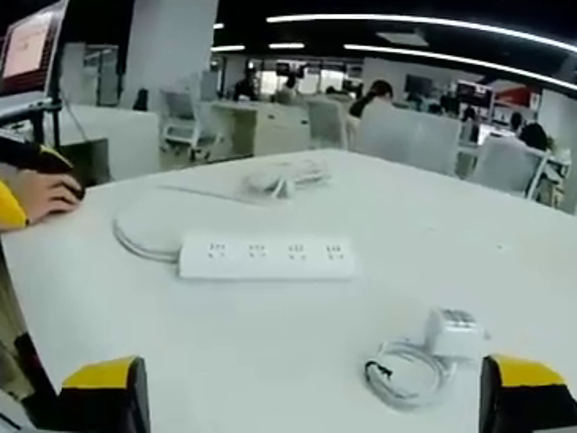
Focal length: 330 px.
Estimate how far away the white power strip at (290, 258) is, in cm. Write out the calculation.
Physical size ~ 19.9 cm
Opposite edges: (179, 256), (354, 260)
Size in the image = sqrt((354 - 179)**2 + (260 - 256)**2) = 175 px
Depth = focal length * physical size / size in the image = 330 * 19.9 / 175 = 37.5 cm
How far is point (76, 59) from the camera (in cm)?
399.0
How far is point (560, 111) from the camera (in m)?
3.731
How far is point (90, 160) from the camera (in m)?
1.728
